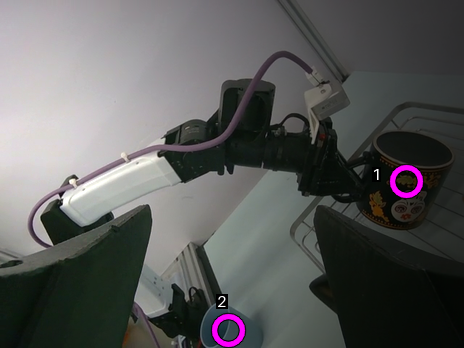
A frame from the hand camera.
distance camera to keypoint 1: 37.4 centimeters
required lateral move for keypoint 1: Right
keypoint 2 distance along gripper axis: 1.8 centimeters
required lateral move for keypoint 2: Left
